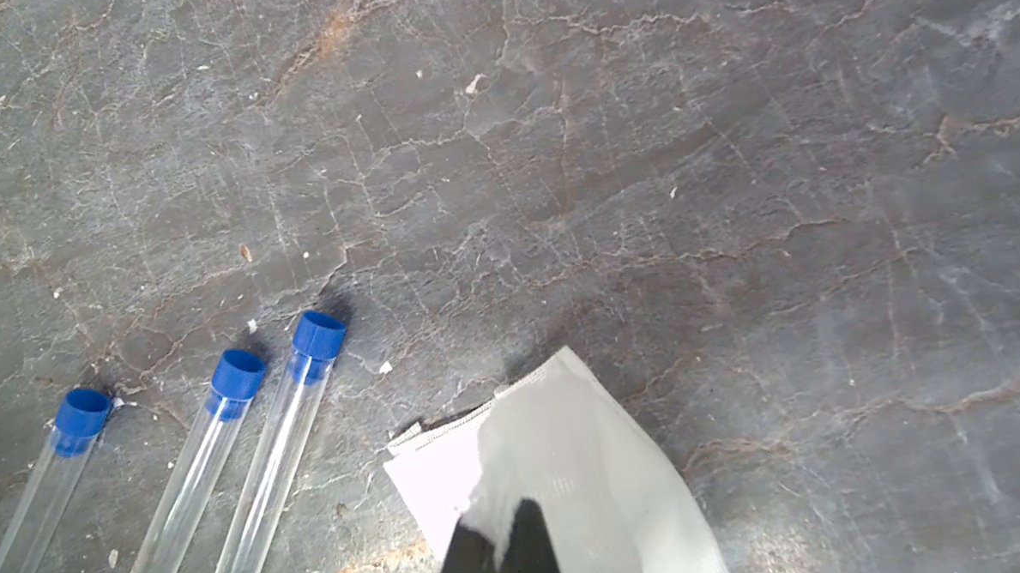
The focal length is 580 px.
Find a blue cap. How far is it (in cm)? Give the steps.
Location: (84, 410)
Edge pixels: (62, 454), (94, 391)
Size in pixels = √((94 − 62)² + (454 − 391)²) = 71 px
True size ≈ 2.7 cm
Depth = focal length × true size ÷ size in pixels = 580 × 2.7 ÷ 71 = 22.1 cm
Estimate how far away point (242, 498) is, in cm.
20.9
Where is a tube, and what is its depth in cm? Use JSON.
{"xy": [318, 339], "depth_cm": 19.0}
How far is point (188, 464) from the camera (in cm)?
21.5
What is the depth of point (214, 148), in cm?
21.7
